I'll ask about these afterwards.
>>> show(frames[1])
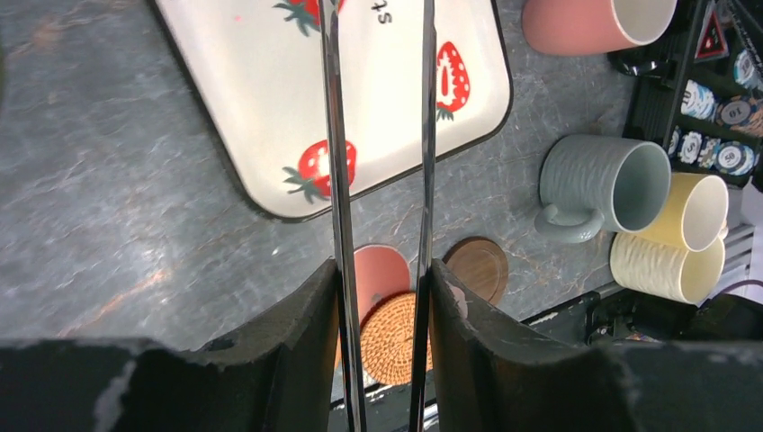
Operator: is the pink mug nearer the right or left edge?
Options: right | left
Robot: right
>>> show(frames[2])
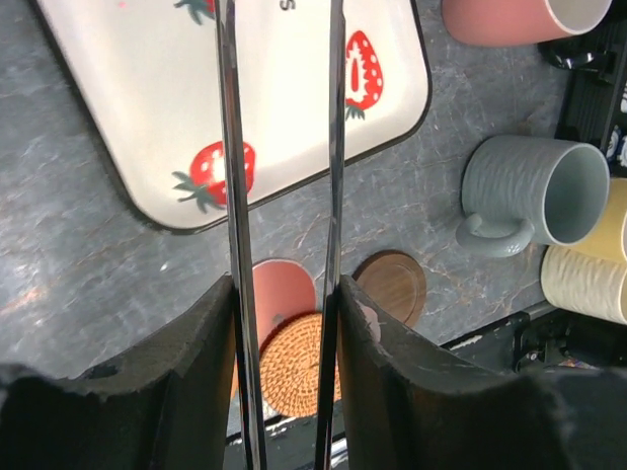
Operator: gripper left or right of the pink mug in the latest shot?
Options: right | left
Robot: left
